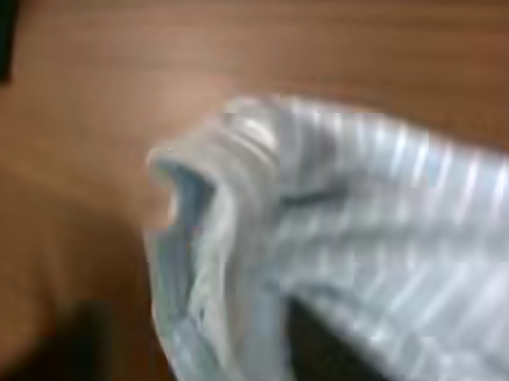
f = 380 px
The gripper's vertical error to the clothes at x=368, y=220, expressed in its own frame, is 2 cm down.
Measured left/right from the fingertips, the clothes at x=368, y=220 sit 8 cm right.
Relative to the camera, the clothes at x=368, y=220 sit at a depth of 17 cm.
